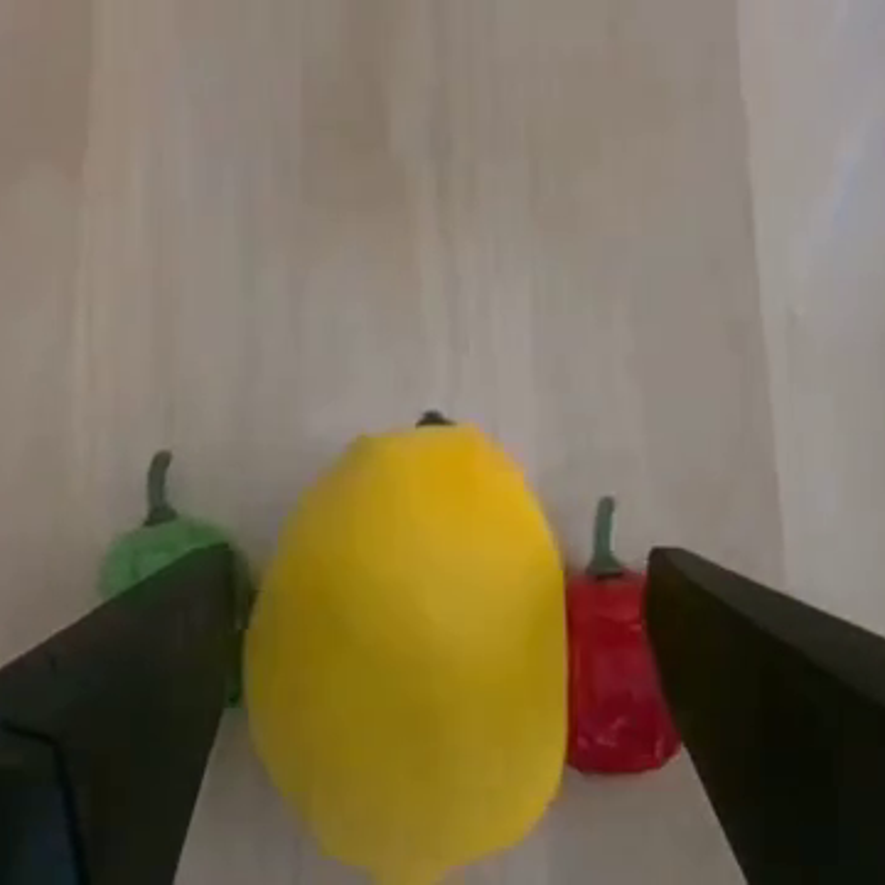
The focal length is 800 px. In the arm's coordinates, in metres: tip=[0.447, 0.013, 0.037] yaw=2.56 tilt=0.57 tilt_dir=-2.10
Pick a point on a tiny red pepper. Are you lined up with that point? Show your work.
Tiny red pepper: pixel (618, 662)
Spot straight below the gripper: (447, 584)
Gap right in the image ≈ 0.027 m
Gap up in the image ≈ -0.011 m
Image right, in the arm's axes = (cos(yaw), sin(yaw)) = (cos(2.56), sin(2.56)) = (-0.836, 0.549)
Image up, in the arm's axes = (-sin(yaw), cos(yaw)) = (-0.549, -0.836)
Move = gap right · image right + gap up · image up = 0.027 · (-0.836, 0.549) + (-0.011) · (-0.549, -0.836) = (-0.017, 0.024) m
Target = tip + move = (0.447, 0.013) + (-0.017, 0.024) = (0.430, 0.037) m
Distance to move = √((-0.017)² + 0.024²) = 0.029 m
Lined up (within 0.02 m)? 0.029 ≥ 0.02, so no
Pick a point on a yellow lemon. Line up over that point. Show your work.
Yellow lemon: pixel (406, 645)
Spot straight below the gripper: (447, 584)
Gap right in the image ≈ -0.006 m
Gap up in the image ≈ -0.007 m
Image right, in the arm's axes = (cos(yaw), sin(yaw)) = (cos(2.56), sin(2.56)) = (-0.836, 0.549)
Image up, in the arm's axes = (-sin(yaw), cos(yaw)) = (-0.549, -0.836)
Move = gap right · image right + gap up · image up = -0.006 · (-0.836, 0.549) + (-0.007) · (-0.549, -0.836) = (0.009, 0.003) m
Target = tip + move = (0.447, 0.013) + (0.009, 0.003) = (0.456, 0.016) m
Distance to move = √(0.009² + 0.003²) = 0.009 m
Lined up before the move (within 0.02 m)? 0.009 < 0.02, so yes
